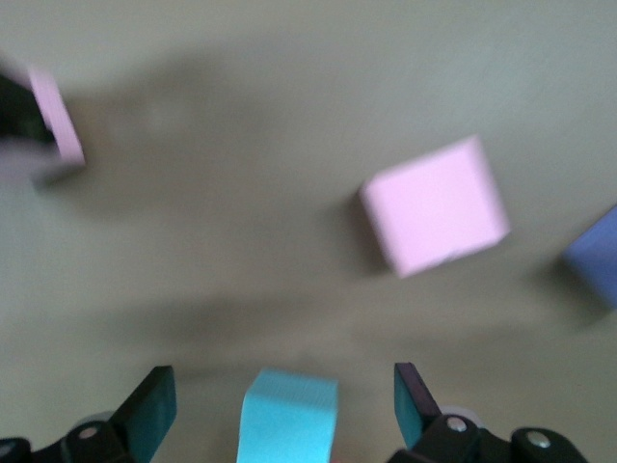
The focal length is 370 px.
How far apart, point to point, are pixel (298, 351) and pixel (226, 319)? Give it in millimetres.
Answer:
62 millimeters.
Is the light blue block at pixel (286, 417) farther from the camera than pixel (535, 422), or is it the other way around?
Answer:
Pixel (535, 422).
between pixel (298, 351) and pixel (275, 390) which is further from camera
Answer:
Pixel (298, 351).
So how far away from us is pixel (552, 346) in this picture? Give it in millimetres.
Answer:
274 millimeters.
From pixel (266, 258), how far is the light blue block at pixel (286, 417)? Give it in millimetres.
Answer:
112 millimeters.
For this image, determine the depth of pixel (266, 258). Give it in millimetres.
Answer:
284 millimeters.
